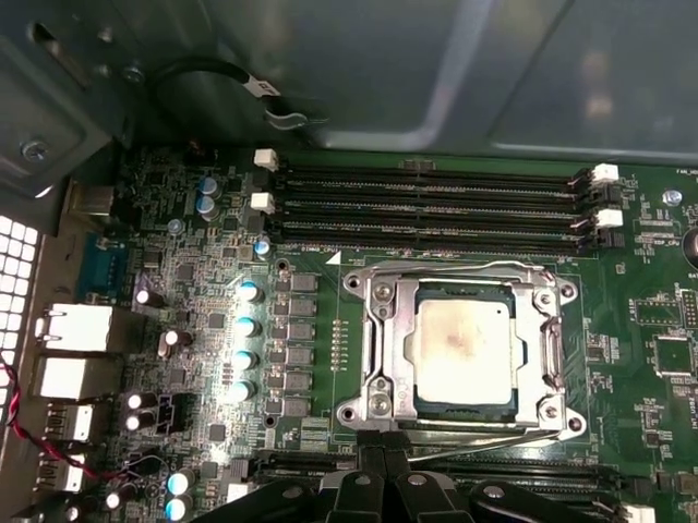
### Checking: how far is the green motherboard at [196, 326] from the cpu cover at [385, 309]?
about 8.2 cm

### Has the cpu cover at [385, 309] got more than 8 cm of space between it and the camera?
yes

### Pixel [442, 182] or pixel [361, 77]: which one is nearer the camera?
pixel [361, 77]

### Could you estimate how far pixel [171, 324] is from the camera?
about 18.7 cm

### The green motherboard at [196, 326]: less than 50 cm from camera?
yes

